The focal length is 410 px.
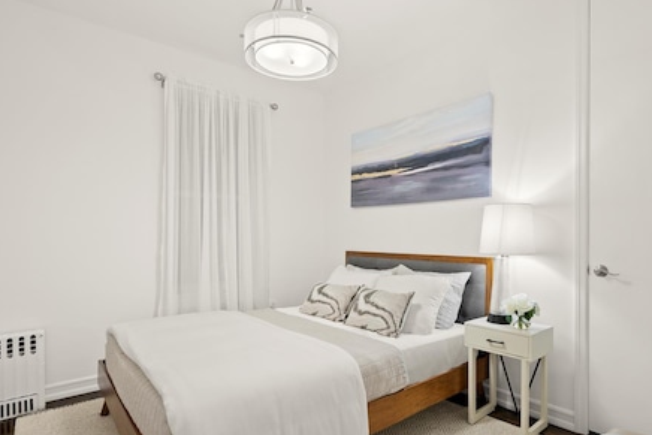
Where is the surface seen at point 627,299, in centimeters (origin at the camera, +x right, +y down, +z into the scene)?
(171, 47, 222)

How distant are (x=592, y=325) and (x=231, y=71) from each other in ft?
11.8

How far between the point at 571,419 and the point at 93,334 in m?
3.44

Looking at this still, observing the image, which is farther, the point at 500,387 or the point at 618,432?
the point at 500,387

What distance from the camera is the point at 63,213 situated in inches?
125

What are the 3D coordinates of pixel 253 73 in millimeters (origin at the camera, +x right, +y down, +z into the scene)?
(-709, -1426, 4169)

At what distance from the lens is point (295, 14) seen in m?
1.99

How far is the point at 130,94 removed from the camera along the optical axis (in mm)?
3486

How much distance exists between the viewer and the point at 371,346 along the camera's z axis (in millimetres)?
2312

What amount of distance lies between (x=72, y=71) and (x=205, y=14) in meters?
1.11

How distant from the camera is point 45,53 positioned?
315 cm

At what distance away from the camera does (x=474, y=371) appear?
2584 mm

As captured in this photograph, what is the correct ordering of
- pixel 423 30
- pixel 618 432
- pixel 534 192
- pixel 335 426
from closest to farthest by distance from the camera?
pixel 618 432
pixel 335 426
pixel 534 192
pixel 423 30

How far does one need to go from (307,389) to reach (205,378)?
0.44 metres

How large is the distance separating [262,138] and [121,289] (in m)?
1.87

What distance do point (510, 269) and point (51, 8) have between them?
12.6 ft

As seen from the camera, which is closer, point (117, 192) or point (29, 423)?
point (29, 423)

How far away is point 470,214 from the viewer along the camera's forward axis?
309 centimetres

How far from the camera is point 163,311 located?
351 cm

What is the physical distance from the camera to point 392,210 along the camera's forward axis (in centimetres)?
374

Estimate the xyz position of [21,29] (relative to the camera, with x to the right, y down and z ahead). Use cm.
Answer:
(-216, -134, 307)

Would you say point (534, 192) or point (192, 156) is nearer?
point (534, 192)

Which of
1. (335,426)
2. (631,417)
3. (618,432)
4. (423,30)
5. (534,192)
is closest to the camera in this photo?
(618,432)
